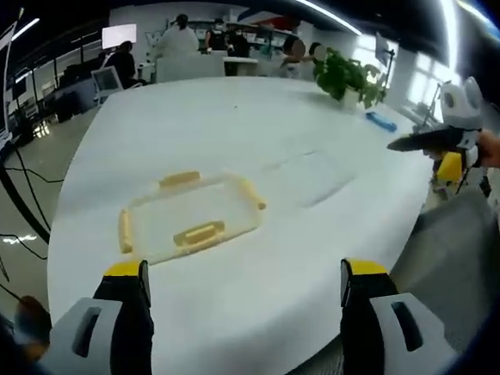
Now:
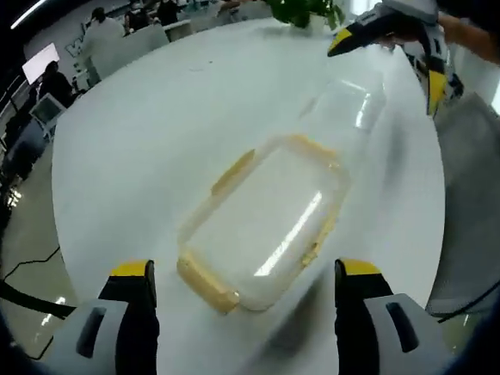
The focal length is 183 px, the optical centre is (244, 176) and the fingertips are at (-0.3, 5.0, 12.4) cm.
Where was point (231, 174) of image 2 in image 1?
[175, 180]
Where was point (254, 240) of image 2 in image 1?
[166, 226]
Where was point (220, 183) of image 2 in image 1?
[167, 183]
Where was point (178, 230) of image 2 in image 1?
[133, 199]
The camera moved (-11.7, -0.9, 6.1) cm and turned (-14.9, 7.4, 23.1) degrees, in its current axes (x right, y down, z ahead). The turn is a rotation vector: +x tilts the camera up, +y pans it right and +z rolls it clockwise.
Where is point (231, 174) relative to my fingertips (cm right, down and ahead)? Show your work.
Same point in image 1: (175, 180)
Lens distortion: small
With the camera's turn undone = (175, 180) rotated by (14.9, -7.4, -23.1) degrees = (144, 166)
Parallax in x = 144 - 231 = -87 px
Pixels from centre = 144 - 244 = -100 px
Depth = (focal length * move right - pixels from centre * move ahead) / parallax = (183 * (-11.7) - (-100) * 6.1) / (-87) = (-2141.1 - (-610)) / (-87) = -1531.1 / (-87) = 17.6 cm
Right of the camera = (x - centre x) * depth / focal length = (231 - 244) * 17.6 / 183 = -1.3 cm
Down from the camera = (y - centre y) * depth / focal length = (174 - 176) * 17.6 / 183 = -0.2 cm
Offset = (right, down, depth) - fingertips = (-1.3, -0.2, 17.6) - (-0.3, 5.0, 12.4) = (-1.0, -5.2, 5.2) cm
Would closing now pinch that exact spot? no
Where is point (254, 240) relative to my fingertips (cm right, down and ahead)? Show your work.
Same point in image 1: (166, 226)
Lens distortion: too large to triangulate
Depth by eye ~ 15.7 cm
Right of the camera ~ 0.9 cm
Down from the camera ~ 5.7 cm
Offset = (right, down, depth) - fingertips = (0.9, 5.7, 15.7) - (-0.3, 5.0, 12.4) = (1.2, 0.7, 3.3) cm
Would closing now pinch that exact spot? no
